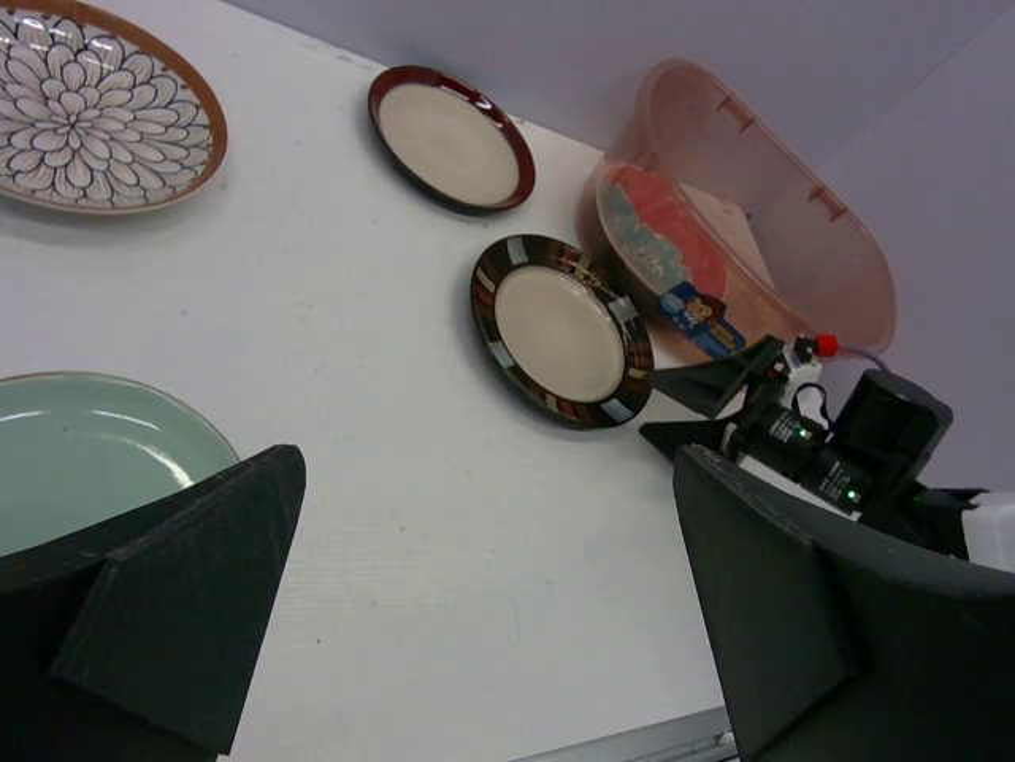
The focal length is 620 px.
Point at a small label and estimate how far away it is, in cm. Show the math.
Pixel: (695, 313)
Opposite edges: (687, 337), (722, 302)
Size in pixels = √((722 − 687)² + (337 − 302)²) = 49 px
Real size ≈ 5.5 cm
Depth = focal length × real size ÷ size in pixels = 620 × 5.5 ÷ 49 = 69.6 cm
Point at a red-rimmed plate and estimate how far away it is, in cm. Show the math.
Pixel: (449, 138)
Opposite edges: (376, 80), (524, 200)
Size in pixels = √((524 − 376)² + (200 − 80)²) = 191 px
Real size ≈ 19.7 cm
Depth = focal length × real size ÷ size in pixels = 620 × 19.7 ÷ 191 = 63.9 cm
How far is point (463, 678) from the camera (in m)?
0.43
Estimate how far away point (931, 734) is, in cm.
6.5
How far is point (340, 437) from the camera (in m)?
0.46
